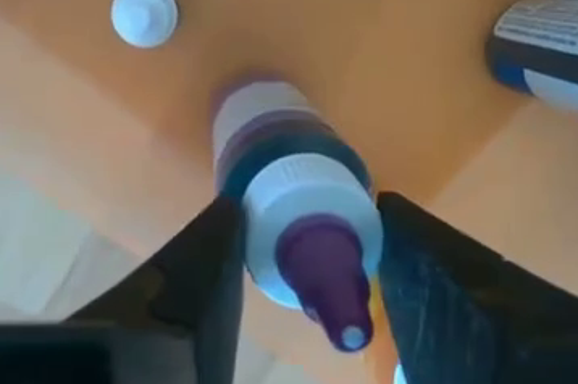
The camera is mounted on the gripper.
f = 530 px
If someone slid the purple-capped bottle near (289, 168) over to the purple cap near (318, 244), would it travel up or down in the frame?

Down.

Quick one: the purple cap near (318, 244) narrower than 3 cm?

Yes.

